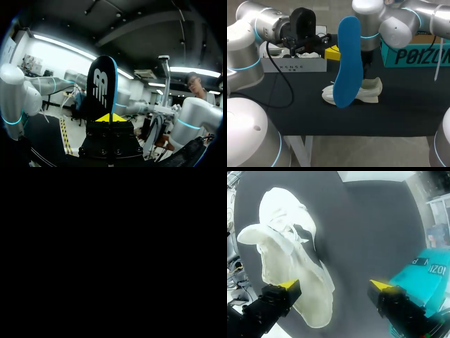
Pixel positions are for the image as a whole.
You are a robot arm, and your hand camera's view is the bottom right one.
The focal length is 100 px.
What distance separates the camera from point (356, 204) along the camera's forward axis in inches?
8.83

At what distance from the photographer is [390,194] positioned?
245 millimetres

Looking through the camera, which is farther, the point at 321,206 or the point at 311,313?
the point at 321,206

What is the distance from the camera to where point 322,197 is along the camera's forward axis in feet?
0.670

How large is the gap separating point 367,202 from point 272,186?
0.279 m

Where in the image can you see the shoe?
(289, 250)

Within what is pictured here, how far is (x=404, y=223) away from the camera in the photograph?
0.268m

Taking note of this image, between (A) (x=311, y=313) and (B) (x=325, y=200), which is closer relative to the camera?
(A) (x=311, y=313)

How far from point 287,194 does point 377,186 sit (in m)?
0.265

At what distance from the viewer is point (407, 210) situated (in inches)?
10.55

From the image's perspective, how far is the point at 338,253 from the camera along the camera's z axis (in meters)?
0.228

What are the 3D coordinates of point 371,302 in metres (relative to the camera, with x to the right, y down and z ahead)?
(0.105, 0.159, 0.270)

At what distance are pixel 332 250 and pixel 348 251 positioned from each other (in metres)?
0.039

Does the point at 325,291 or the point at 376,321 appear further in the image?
the point at 376,321

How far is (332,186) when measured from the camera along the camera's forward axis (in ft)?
0.674

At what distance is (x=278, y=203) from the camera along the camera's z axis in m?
0.137

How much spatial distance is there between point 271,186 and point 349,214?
242 mm

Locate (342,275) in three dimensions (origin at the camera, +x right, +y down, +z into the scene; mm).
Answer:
(11, 53, 237)
